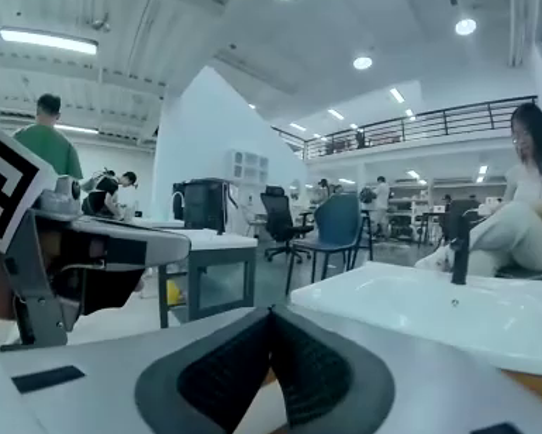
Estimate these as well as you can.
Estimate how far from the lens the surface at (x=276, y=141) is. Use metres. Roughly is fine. 5.0
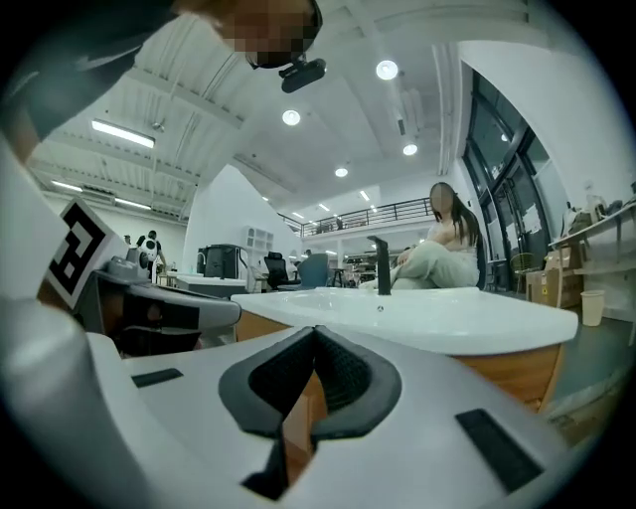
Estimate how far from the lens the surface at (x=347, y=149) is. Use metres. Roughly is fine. 5.1
